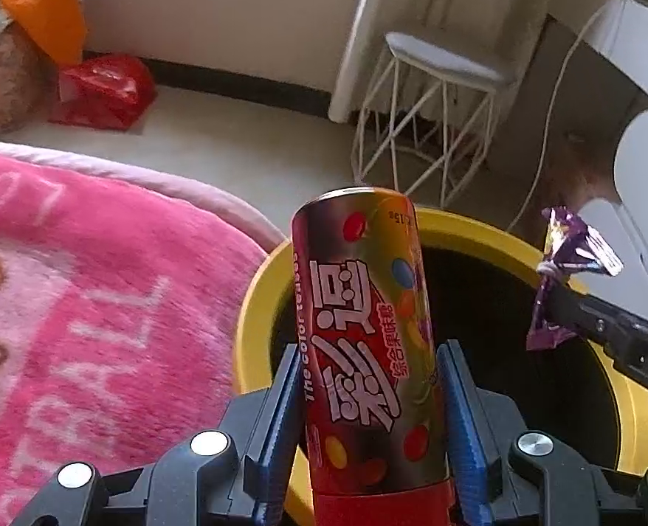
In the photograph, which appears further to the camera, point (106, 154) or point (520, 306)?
point (106, 154)

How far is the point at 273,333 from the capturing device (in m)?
0.232

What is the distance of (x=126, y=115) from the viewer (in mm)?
1242

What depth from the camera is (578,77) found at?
3.712 feet

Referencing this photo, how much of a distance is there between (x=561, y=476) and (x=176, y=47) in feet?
5.235

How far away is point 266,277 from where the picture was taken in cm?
24.9

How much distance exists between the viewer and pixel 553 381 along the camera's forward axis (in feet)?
1.024

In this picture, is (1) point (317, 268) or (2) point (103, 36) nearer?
(1) point (317, 268)

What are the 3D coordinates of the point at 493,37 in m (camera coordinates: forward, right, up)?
(1.118, 0.473, 0.648)

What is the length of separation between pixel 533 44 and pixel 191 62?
1094mm

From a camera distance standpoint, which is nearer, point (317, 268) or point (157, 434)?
point (317, 268)

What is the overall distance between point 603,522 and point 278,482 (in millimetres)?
62

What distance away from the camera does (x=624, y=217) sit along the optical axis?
61.5 cm

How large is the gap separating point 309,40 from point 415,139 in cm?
46.4

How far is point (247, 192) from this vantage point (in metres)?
1.150

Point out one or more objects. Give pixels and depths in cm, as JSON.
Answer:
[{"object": "pink blanket", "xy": [20, 344], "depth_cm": 21.4}, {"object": "red cylindrical candy tube", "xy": [374, 366], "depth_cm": 9.9}, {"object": "bin", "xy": [263, 299], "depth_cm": 23.9}]

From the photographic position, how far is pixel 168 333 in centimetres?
24.4

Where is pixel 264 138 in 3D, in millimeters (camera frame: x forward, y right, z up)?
(1340, -184, 377)
